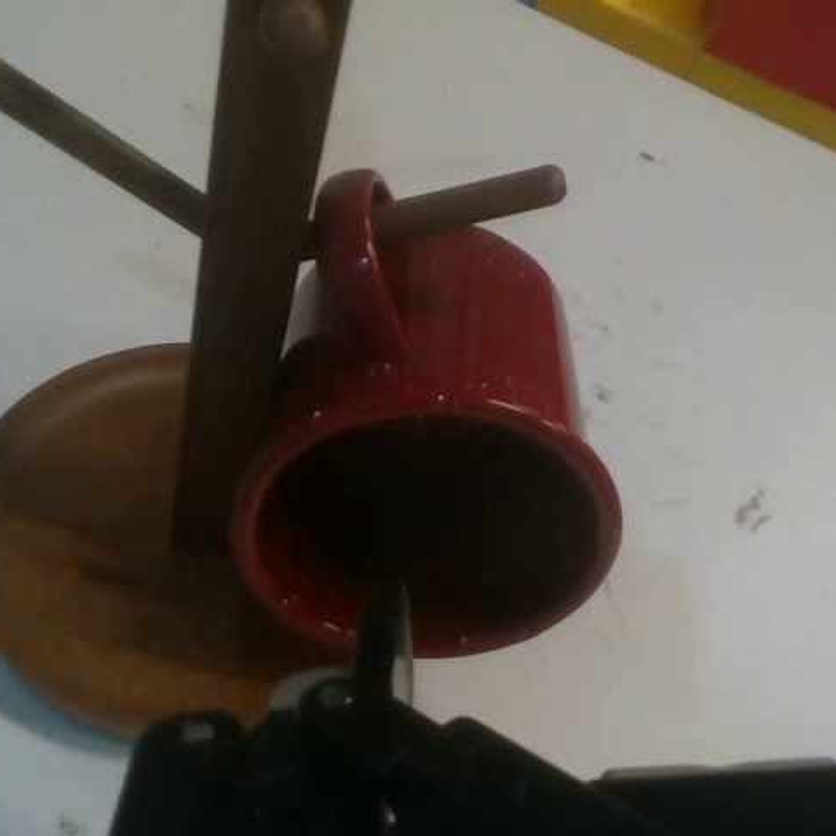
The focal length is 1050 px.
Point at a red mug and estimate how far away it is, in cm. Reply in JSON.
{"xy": [425, 460], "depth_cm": 33.7}
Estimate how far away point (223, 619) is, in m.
0.320
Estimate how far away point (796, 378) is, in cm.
48.7
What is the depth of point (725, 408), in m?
0.461
